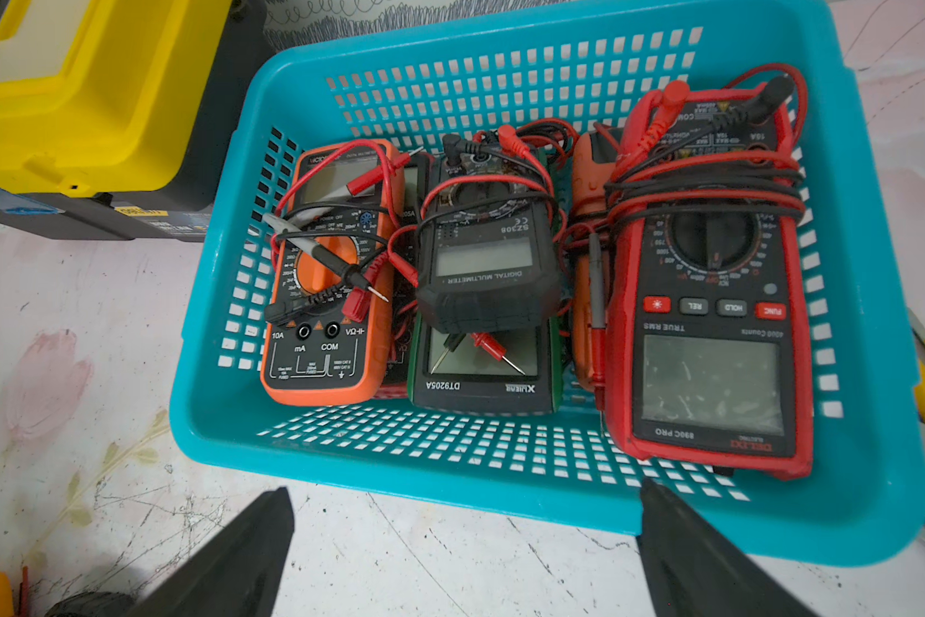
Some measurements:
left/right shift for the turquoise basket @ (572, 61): Right: 7.2 cm
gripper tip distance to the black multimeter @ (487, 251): 11.1 cm
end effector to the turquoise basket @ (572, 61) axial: 21.9 cm
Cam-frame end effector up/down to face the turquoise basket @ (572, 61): Up
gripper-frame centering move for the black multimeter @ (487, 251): Right: 1.2 cm, then up: 2.7 cm
